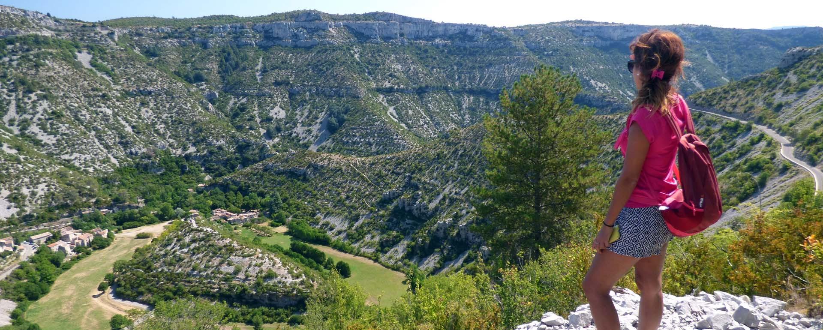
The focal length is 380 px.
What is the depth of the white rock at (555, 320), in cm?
470.3
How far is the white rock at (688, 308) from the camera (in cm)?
428.1
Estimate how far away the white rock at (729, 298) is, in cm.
450.4
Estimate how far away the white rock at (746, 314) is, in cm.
381.6
